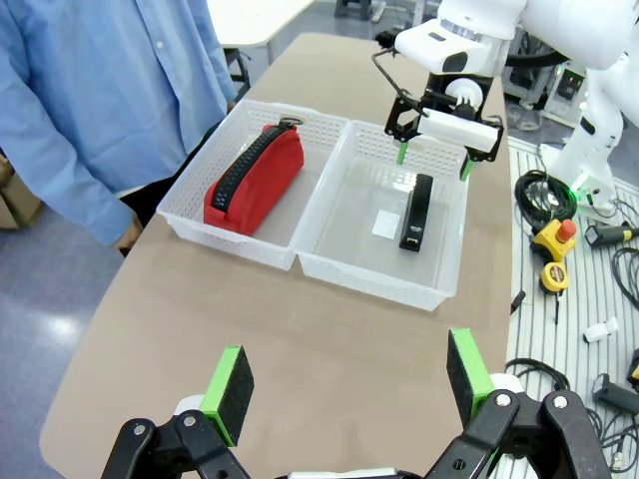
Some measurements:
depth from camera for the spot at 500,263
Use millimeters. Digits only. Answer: 539
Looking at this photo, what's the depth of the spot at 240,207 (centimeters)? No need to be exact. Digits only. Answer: 49
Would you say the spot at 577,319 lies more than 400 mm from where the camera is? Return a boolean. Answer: True
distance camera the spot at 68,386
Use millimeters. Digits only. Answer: 413
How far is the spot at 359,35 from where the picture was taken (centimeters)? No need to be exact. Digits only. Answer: 274
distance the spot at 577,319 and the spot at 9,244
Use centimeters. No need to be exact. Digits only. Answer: 266
